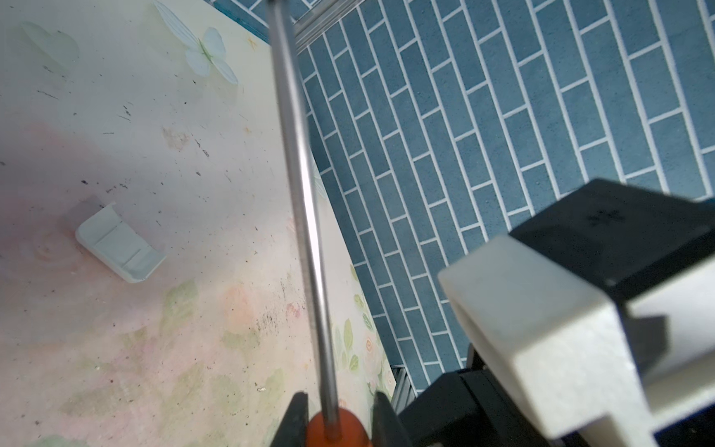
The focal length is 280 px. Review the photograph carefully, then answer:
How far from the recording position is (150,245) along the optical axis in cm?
23.1

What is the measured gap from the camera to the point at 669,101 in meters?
0.445

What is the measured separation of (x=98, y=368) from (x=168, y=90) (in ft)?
0.880

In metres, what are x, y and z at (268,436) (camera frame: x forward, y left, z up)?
(0.269, 0.093, -0.207)

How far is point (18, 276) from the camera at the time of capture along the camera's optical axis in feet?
0.506

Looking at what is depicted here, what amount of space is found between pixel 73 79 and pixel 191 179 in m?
0.112

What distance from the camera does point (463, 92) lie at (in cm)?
53.2

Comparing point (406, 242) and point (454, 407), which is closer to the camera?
point (454, 407)

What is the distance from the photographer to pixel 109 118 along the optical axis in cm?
23.7

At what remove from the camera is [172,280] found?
238mm

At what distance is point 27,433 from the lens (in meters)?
0.135

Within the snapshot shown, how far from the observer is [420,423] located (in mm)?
111

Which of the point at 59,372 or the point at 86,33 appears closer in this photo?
the point at 59,372

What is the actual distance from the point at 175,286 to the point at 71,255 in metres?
0.076

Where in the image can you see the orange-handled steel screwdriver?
(300, 179)

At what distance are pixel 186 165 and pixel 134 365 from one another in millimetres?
188

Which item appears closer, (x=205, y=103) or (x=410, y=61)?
(x=205, y=103)

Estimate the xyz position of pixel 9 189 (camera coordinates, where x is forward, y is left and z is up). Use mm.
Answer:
(165, 226, 21)

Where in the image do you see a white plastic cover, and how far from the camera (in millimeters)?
(118, 247), 207 millimeters
